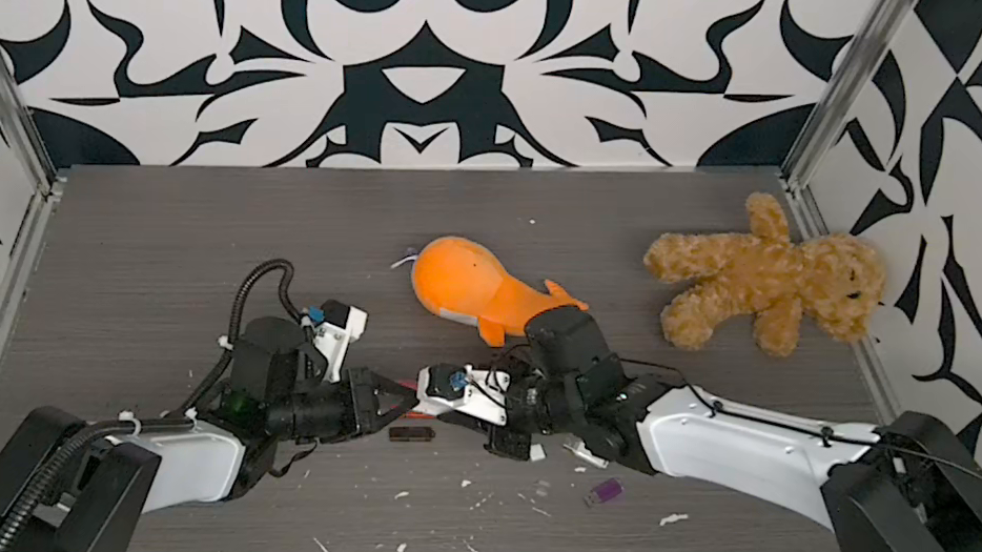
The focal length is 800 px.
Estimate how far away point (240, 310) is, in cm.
72.9
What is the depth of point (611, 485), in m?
0.92
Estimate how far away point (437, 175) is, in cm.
123.0
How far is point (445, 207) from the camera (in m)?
1.24
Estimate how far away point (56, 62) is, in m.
1.11
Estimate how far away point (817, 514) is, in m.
0.52
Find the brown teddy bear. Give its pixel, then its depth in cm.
(832, 284), 100.0 cm
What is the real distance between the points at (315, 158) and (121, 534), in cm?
83.6
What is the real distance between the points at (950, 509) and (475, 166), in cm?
83.3
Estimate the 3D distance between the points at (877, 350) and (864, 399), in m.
0.13
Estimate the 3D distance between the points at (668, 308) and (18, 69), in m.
0.94
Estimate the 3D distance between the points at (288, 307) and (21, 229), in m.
0.59
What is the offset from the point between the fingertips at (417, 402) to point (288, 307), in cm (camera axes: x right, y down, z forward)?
-13.9, -10.6, -3.0
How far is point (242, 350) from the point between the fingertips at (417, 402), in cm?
23.6
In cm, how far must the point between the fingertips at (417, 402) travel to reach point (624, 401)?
26.0
